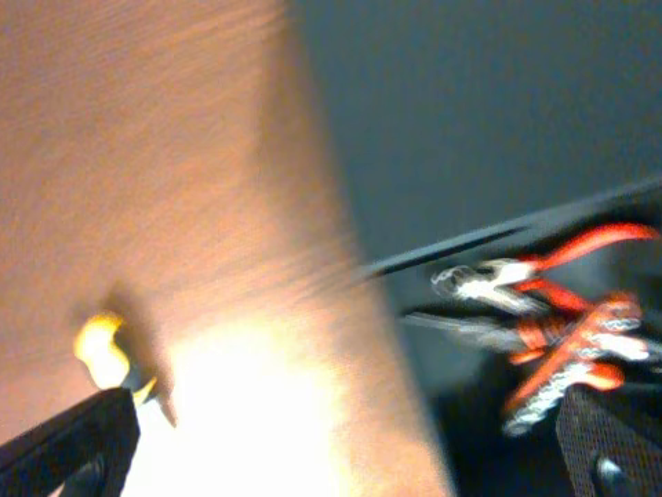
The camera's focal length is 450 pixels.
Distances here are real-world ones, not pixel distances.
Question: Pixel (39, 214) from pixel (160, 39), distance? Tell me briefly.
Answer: approx 15.7 cm

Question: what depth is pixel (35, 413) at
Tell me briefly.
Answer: 38.4 cm or so.

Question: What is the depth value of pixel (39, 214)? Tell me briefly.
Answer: Looks like 33.3 cm.

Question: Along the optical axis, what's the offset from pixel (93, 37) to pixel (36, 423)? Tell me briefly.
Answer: Pixel (36, 423) sits 9.3 cm further back.

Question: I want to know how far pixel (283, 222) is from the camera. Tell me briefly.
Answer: Roughly 30.7 cm from the viewpoint.

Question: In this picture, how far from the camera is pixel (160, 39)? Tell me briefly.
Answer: It's 28.7 cm away.

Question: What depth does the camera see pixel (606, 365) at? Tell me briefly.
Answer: Pixel (606, 365) sits about 28.8 cm away.

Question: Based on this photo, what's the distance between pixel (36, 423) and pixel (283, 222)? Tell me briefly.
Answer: 28.4 cm

